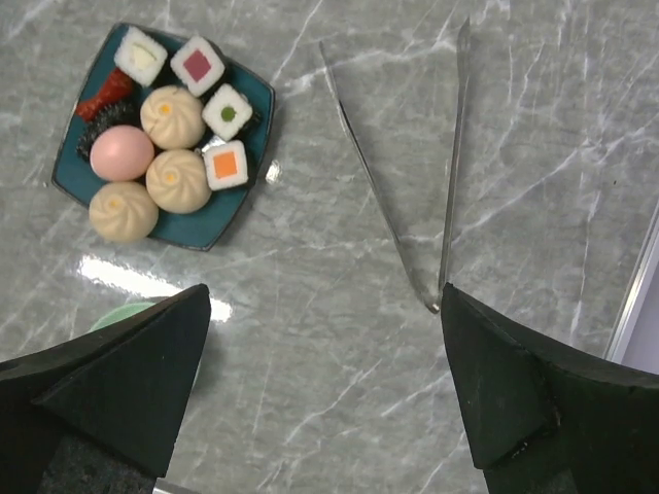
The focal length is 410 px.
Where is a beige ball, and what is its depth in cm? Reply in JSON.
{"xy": [177, 184], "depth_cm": 35.7}
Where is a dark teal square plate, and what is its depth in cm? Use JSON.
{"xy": [198, 231], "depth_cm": 38.4}
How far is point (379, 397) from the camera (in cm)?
40.6
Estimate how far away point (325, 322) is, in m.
0.405
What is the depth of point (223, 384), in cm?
41.0
